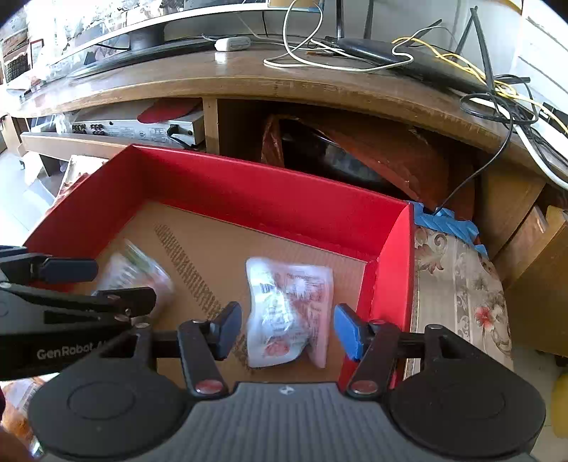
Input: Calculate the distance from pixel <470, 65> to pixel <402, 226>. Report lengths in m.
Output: 0.36
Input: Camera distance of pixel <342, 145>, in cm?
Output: 29
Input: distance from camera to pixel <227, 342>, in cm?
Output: 11
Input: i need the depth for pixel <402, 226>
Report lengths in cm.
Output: 18
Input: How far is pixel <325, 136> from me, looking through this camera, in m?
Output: 0.31
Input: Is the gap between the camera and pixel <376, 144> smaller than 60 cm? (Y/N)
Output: Y.
